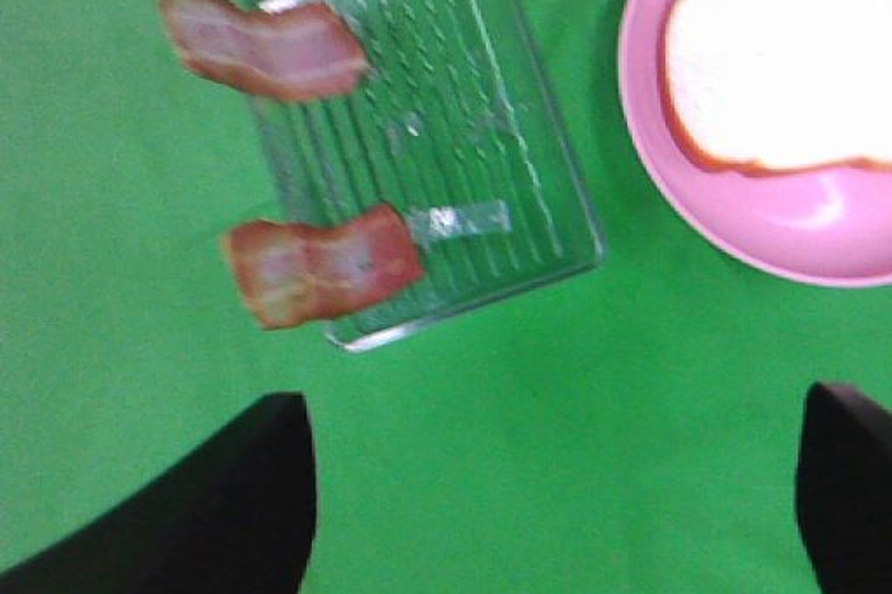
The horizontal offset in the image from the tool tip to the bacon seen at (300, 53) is 12.5 cm to the left.
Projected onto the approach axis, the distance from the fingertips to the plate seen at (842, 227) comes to 31.3 cm.
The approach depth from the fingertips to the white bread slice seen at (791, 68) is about 33.4 cm.
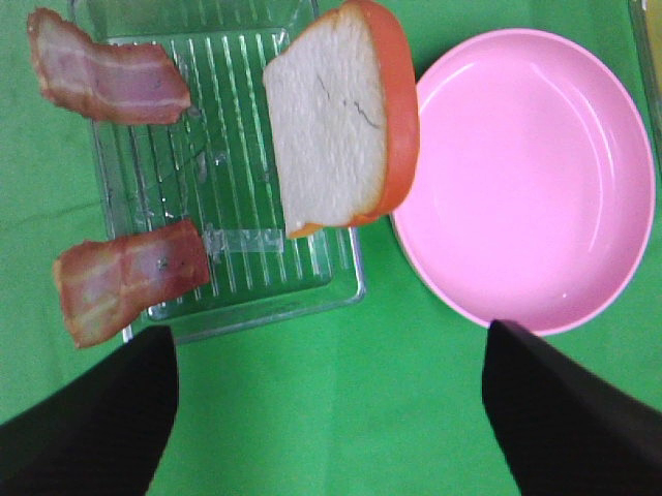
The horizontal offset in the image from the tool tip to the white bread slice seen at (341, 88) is 0.8 cm to the right.
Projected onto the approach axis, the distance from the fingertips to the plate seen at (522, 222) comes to 25.2 cm.
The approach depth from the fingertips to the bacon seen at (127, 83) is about 21.9 cm.
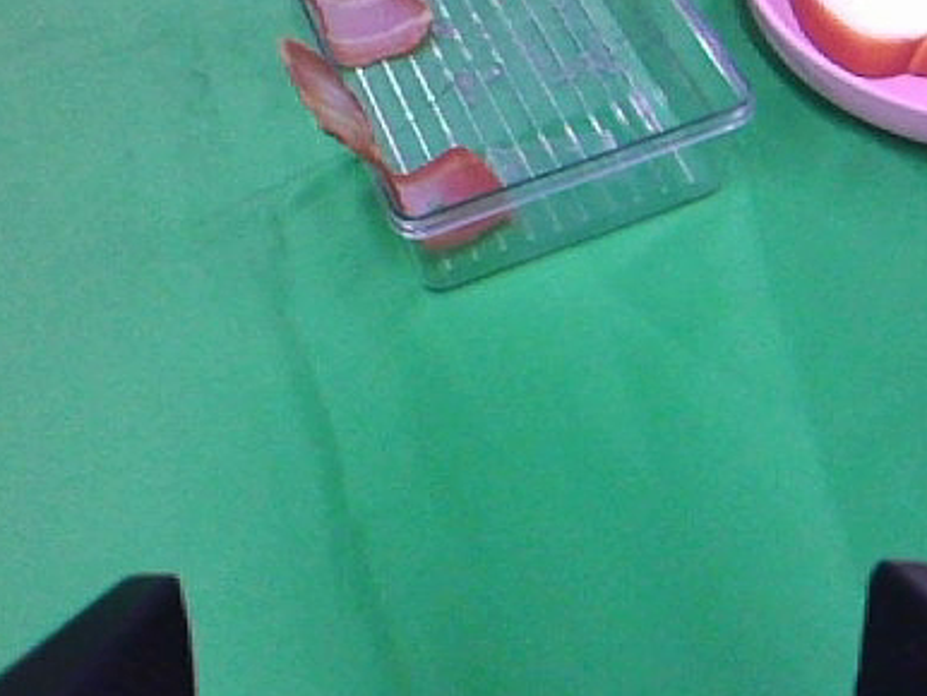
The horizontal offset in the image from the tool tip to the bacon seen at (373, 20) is 5.7 cm to the left.
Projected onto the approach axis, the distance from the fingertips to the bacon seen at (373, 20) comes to 41.8 cm.
